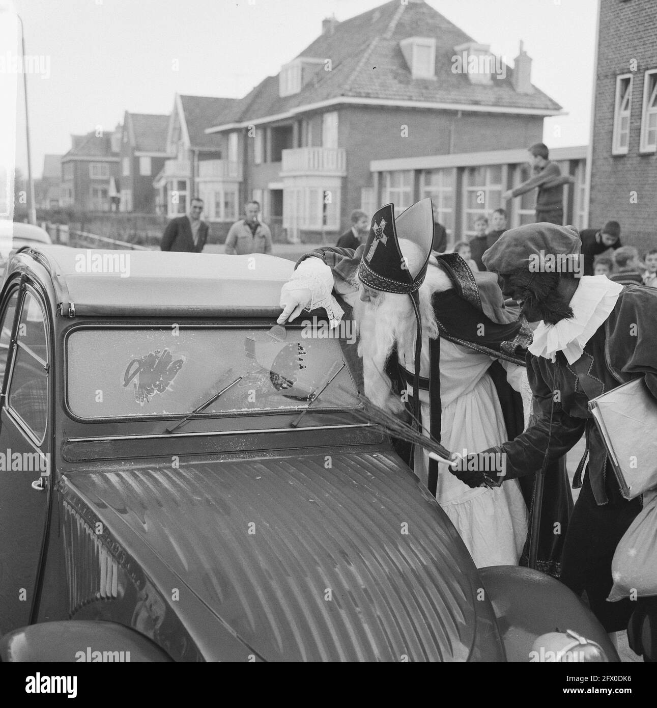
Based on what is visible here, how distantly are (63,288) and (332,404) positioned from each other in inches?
44.1

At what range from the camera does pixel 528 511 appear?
3627 millimetres

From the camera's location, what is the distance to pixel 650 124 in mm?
18250

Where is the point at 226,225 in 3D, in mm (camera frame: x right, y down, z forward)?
(-5165, -6520, 42375)

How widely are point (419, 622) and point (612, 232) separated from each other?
8.85 metres

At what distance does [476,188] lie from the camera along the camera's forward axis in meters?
24.2

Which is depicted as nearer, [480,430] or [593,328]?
[593,328]

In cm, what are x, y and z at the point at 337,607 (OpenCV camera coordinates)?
(2, 71, 235)

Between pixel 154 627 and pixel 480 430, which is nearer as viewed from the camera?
pixel 154 627

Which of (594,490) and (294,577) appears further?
(594,490)

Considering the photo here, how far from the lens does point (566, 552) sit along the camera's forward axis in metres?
3.20

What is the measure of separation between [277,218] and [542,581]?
3627 centimetres

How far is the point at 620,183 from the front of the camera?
62.3 feet

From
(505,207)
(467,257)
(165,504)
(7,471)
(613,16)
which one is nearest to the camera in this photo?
(165,504)

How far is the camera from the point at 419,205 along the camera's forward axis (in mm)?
3479

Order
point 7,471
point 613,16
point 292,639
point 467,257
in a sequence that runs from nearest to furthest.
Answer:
point 292,639 → point 7,471 → point 467,257 → point 613,16

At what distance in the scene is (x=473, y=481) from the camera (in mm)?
3182

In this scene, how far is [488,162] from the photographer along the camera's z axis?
2264 cm

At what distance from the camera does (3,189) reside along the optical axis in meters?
11.4

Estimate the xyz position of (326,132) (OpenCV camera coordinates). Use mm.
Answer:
(-63, -9106, 34312)

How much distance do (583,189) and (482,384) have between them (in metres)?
18.7

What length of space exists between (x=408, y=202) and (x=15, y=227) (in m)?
17.4

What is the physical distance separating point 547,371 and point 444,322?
553mm
